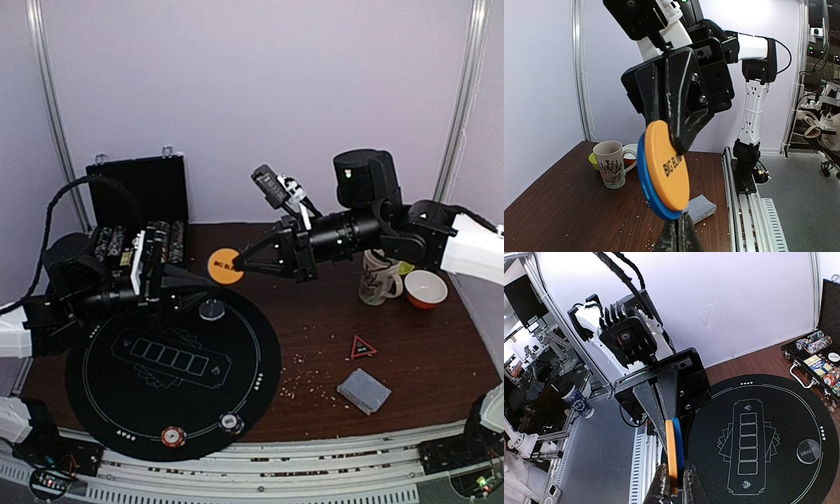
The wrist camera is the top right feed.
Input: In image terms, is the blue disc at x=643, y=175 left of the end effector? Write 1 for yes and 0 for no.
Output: 1
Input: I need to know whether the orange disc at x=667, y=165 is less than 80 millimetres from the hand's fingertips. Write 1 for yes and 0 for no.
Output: 1
